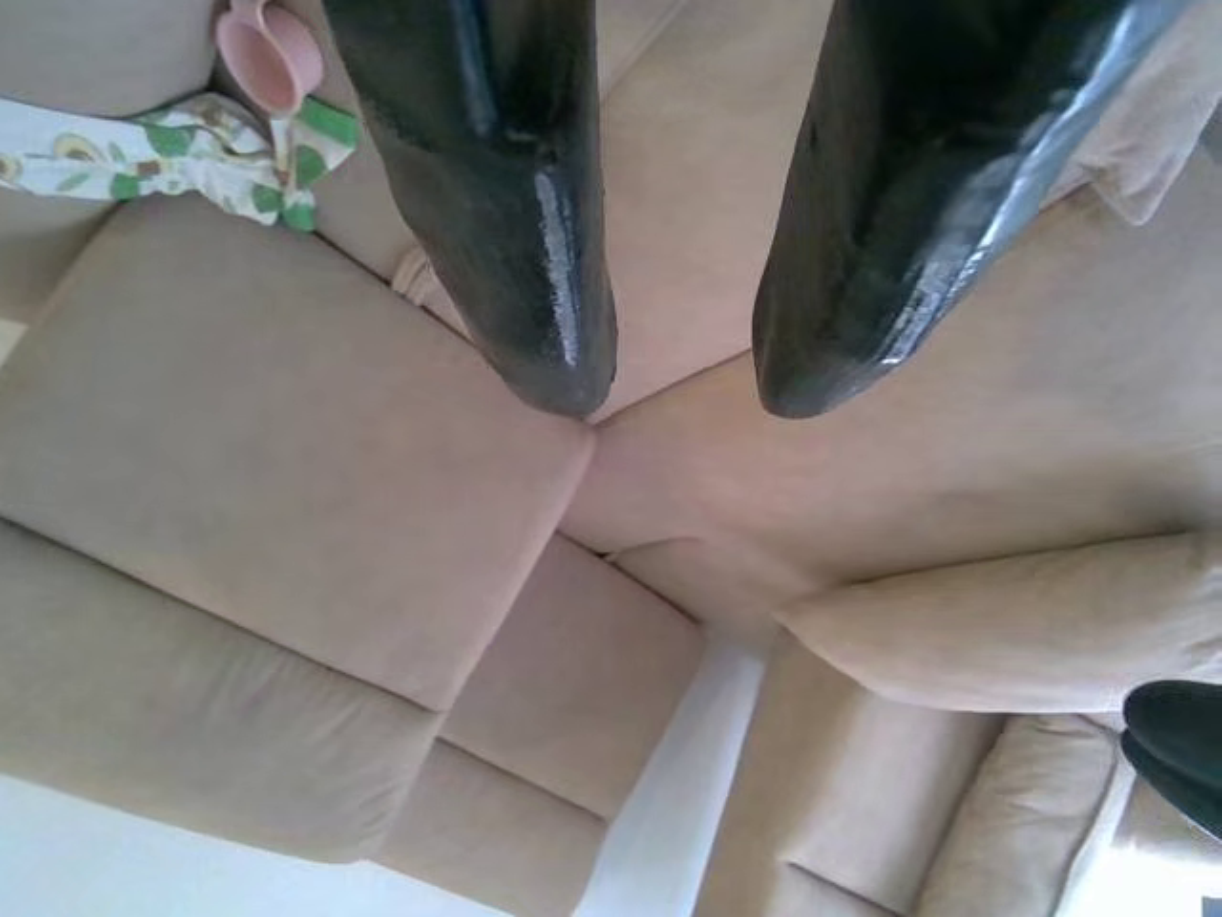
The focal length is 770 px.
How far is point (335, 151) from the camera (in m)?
0.689
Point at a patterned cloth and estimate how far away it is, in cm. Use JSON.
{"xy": [201, 144], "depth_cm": 67.8}
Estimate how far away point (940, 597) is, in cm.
94.0
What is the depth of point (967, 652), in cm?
92.7
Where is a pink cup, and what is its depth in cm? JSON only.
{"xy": [270, 48], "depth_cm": 59.0}
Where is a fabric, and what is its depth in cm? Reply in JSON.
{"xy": [249, 740], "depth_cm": 84.7}
